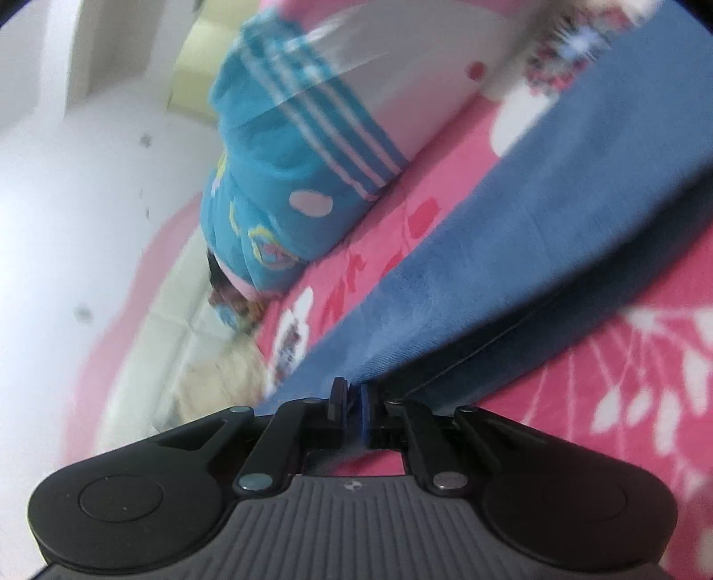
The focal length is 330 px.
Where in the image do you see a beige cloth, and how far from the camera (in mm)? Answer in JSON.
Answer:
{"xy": [214, 379], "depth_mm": 709}

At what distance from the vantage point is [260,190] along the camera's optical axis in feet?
1.444

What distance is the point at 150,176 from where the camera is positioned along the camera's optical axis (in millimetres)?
1458

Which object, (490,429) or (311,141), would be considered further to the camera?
(311,141)

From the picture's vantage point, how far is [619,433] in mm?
83

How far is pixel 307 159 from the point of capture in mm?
347

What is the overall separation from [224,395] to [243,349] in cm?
14.0

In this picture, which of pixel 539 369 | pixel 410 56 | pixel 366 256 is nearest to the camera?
pixel 539 369

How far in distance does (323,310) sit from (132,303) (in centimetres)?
103.3

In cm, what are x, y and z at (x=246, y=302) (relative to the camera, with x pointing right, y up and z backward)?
(-37.1, 1.8, -109.2)

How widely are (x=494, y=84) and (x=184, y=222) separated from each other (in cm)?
146.9

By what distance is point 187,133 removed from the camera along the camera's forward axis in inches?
68.13

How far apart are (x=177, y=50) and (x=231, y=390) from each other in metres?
2.667

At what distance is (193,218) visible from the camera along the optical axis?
1.402 m

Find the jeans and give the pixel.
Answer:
[512, 249]

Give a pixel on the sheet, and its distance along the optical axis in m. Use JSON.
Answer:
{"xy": [624, 357], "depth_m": 0.093}

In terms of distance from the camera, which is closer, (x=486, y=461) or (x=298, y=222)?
(x=486, y=461)

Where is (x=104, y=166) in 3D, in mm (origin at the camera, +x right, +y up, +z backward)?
(-1398, 785, -1334)

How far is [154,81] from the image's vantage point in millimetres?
1835

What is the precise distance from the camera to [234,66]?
0.270 m
